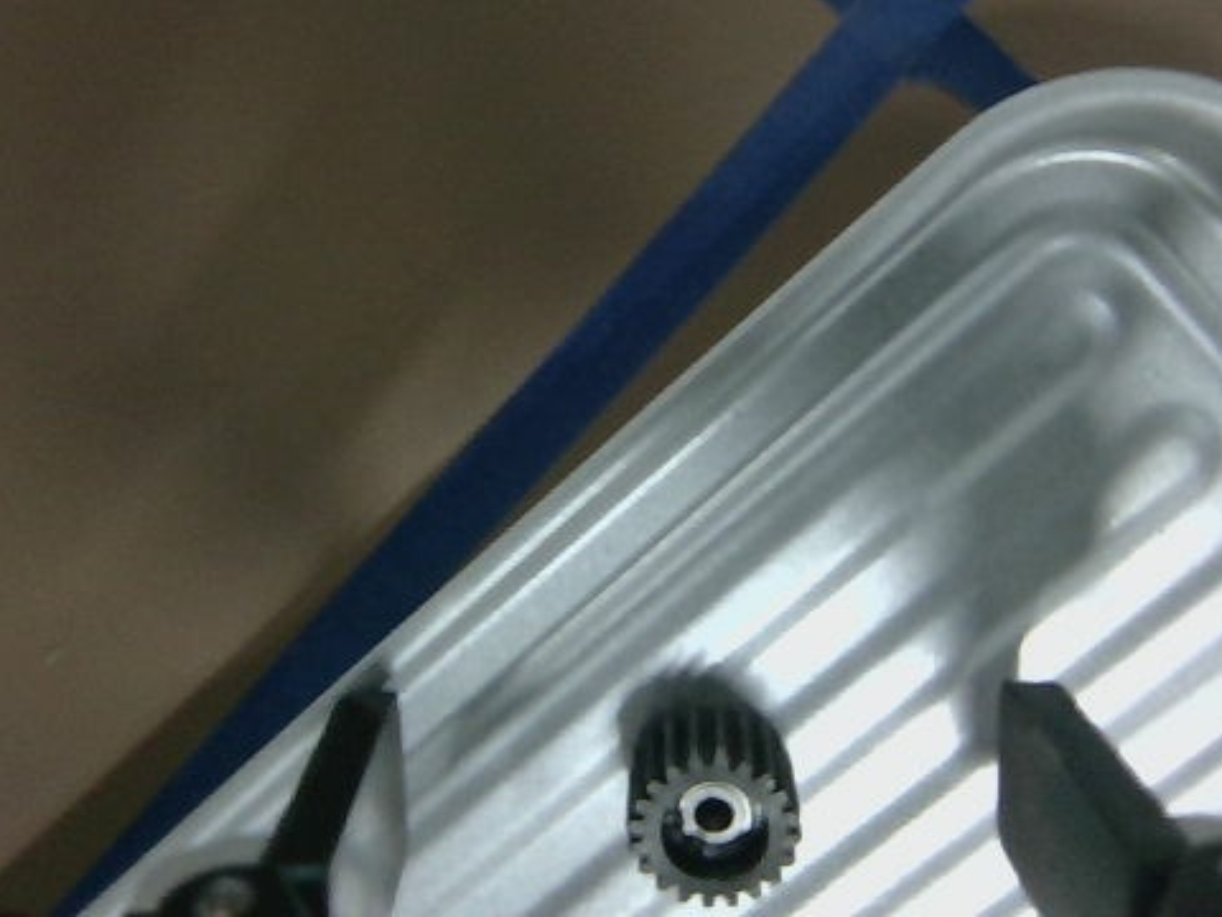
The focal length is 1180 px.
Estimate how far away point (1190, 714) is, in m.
0.157
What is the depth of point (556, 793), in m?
0.163
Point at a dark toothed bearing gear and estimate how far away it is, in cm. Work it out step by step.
Location: (711, 783)
Edges: (630, 801), (795, 801)
Apparent size = 795 - 630 = 165 px
Real size ~ 2.1 cm
Distance from the camera = focal length * real size / apparent size = 1180 * 2.1 / 165 = 15.0 cm
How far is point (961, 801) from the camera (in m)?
0.161
